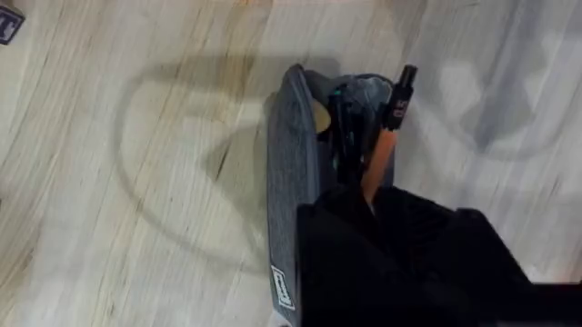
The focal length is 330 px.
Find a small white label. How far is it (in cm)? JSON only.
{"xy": [285, 302], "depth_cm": 28.5}
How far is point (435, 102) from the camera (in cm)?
32.6
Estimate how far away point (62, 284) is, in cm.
30.9
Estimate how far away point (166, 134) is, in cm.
30.4
